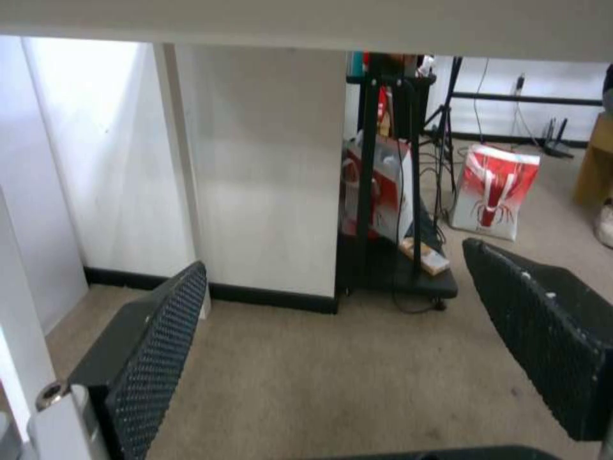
(1) Which is farther from the spot the photo was taken from, the surface at <478, 277> or the surface at <79, 423>? Reply in plain English.
Solution: Of the surface at <478, 277> and the surface at <79, 423>, the one sitting further away is the surface at <478, 277>.
(2) How far back from the lens is the surface at <445, 294> (inches)? Reply in plain English.
Solution: In this image, the depth of the surface at <445, 294> is roughly 42.1 inches.
(3) How much distance lies between the surface at <552, 327> and the surface at <236, 98>, point to point (inches)? Reply in plain English.
Solution: Straight-line distance, the surface at <552, 327> to the surface at <236, 98>: 34.2 inches.
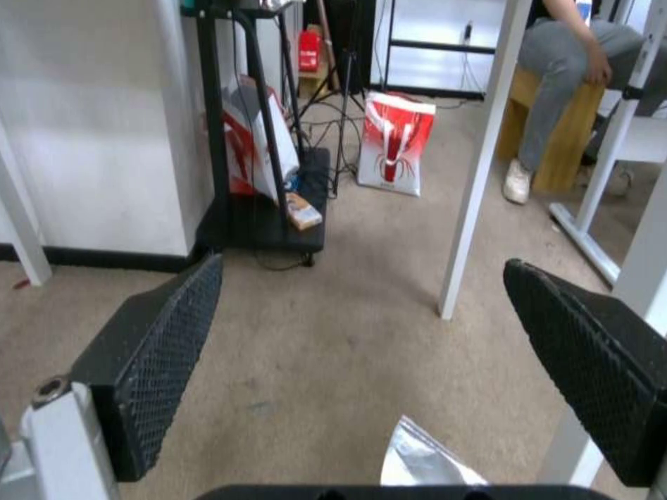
(4) Which is farther from the spot the photo was taken from, the surface at <614, 54> or the surface at <134, 209>? Reply in plain English.
Solution: Of the surface at <614, 54> and the surface at <134, 209>, the one sitting further away is the surface at <614, 54>.
(5) How far back from the lens is the surface at <258, 248> (inches)? Reply in plain English.
Solution: In this image, the depth of the surface at <258, 248> is roughly 44.7 inches.
(6) How much distance lies between the surface at <162, 334> and the surface at <134, 209>, point to point (inches)? Reply in plain English.
Solution: Straight-line distance, the surface at <162, 334> to the surface at <134, 209>: 42.9 inches.
